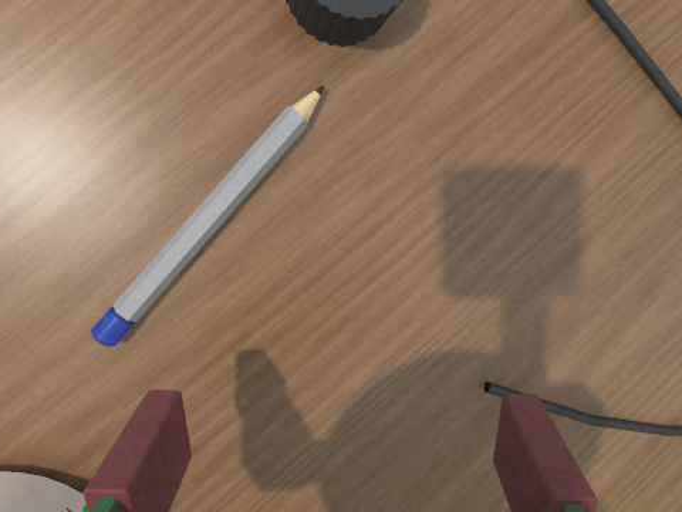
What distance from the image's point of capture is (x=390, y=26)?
0.16 metres

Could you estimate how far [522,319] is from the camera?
190 millimetres

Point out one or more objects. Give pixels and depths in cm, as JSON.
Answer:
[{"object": "pencil", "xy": [205, 221], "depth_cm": 15.2}]

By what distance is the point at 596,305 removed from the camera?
0.645ft

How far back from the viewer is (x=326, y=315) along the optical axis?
173 millimetres

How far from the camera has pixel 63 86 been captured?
146mm

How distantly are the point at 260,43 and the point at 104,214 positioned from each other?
77mm

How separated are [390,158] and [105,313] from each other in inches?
4.37

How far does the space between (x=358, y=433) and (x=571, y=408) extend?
93mm

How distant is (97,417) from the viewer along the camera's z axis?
16.1 centimetres

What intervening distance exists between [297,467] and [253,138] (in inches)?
4.87

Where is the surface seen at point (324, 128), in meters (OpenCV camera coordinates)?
(-0.006, -0.045, 0.164)

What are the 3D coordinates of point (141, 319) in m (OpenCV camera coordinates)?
(-0.069, 0.022, 0.160)

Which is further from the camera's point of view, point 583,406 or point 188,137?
point 583,406

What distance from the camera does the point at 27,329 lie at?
153 mm

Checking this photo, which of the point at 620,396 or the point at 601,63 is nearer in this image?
the point at 601,63

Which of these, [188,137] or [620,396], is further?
[620,396]

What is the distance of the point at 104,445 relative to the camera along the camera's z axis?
163mm
